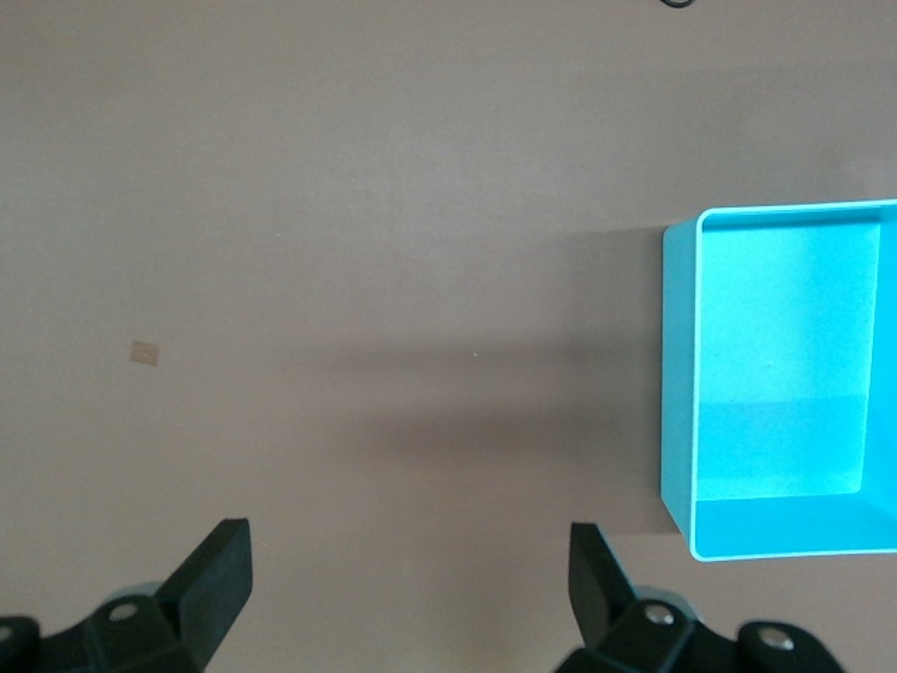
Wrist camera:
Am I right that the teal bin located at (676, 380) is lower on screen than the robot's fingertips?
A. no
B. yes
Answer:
A
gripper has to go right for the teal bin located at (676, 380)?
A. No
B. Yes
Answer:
B
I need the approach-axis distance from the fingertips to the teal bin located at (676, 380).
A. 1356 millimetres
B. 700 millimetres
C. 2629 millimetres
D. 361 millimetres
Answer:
D
